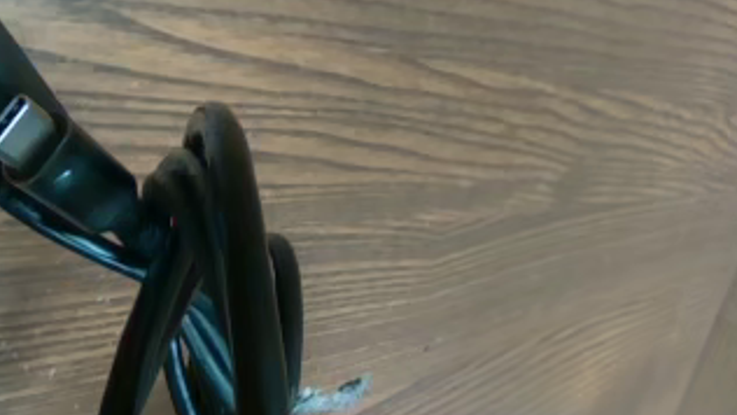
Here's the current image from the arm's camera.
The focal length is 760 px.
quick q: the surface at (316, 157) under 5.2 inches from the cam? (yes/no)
no

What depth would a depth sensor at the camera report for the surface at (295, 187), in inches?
10.7

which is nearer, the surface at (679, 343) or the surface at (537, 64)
surface at (537, 64)

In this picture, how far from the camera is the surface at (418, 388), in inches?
16.1

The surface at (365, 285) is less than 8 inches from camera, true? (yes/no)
no

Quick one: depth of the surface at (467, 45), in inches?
12.7

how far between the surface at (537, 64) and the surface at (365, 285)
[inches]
5.4

